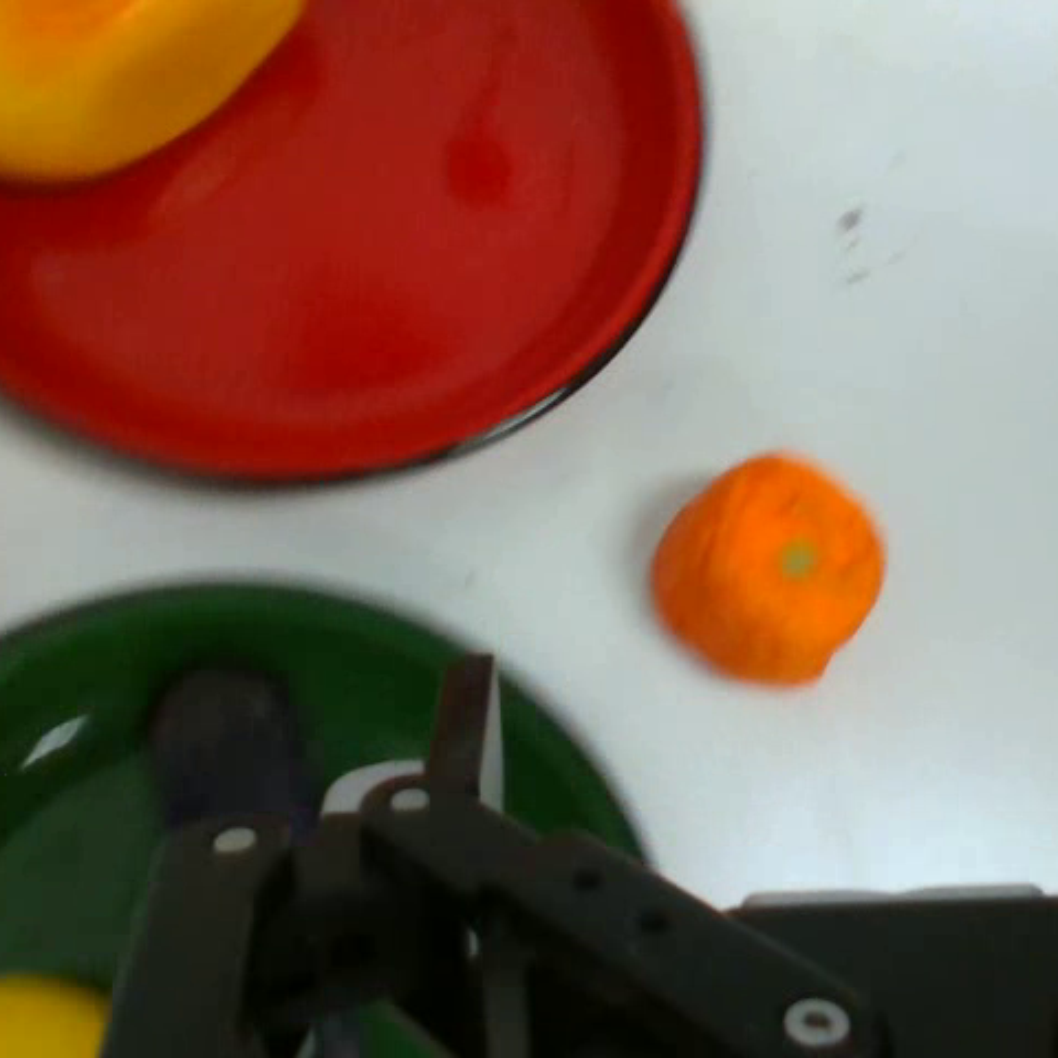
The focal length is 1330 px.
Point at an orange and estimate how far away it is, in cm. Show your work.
Location: (770, 567)
Opposite edges: (700, 653), (838, 487)
Apparent size = √((838 - 700)² + (653 - 487)²) = 216 px
Physical size ≈ 5.9 cm
Distance = focal length × physical size / apparent size = 1330 × 5.9 / 216 = 36.3 cm
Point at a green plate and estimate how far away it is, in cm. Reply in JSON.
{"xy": [9, 803], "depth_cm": 34.0}
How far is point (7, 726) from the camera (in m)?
0.338
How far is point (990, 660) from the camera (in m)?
0.387
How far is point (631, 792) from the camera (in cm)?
36.5
